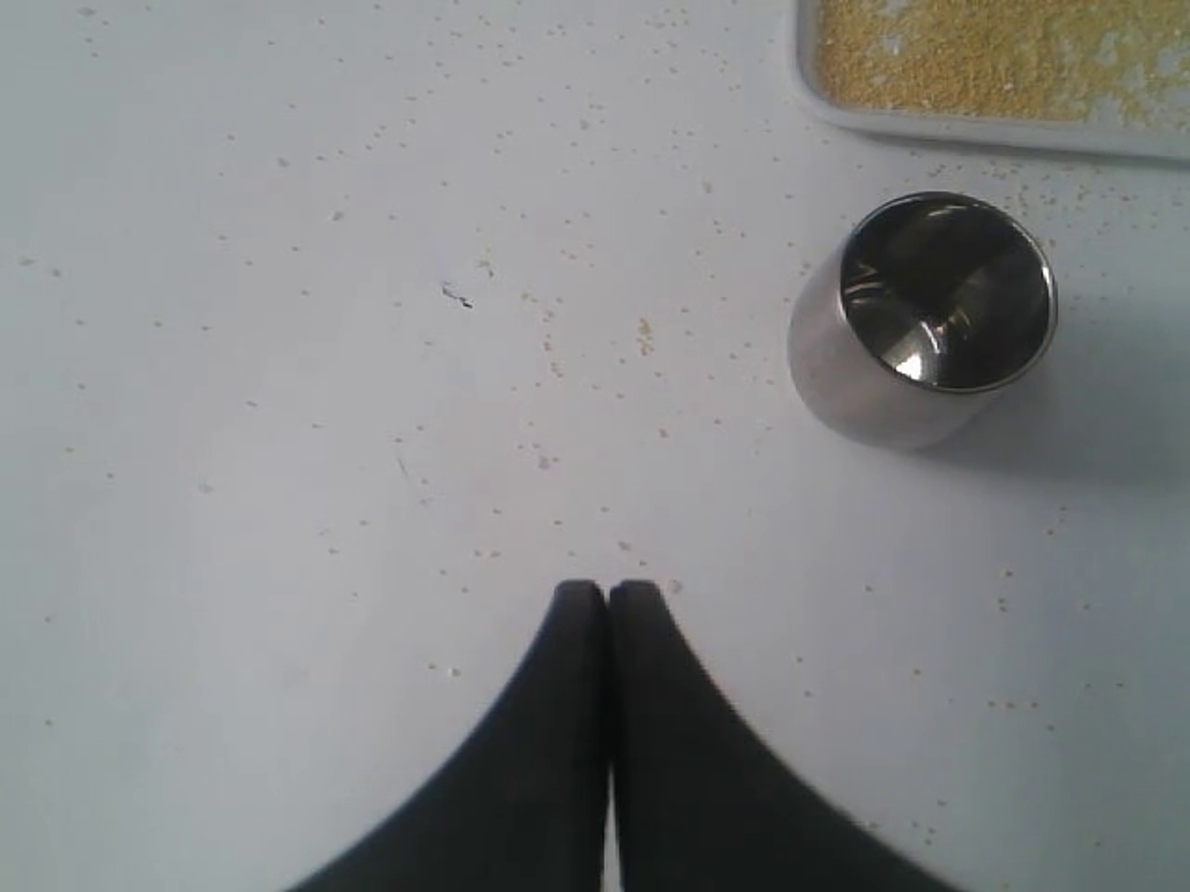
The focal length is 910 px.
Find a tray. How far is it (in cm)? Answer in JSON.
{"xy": [1125, 140], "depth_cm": 37.0}
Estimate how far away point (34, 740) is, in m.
0.296
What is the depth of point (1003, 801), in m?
0.299
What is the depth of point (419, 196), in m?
0.363
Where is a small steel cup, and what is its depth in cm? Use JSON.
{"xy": [926, 314], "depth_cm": 33.6}
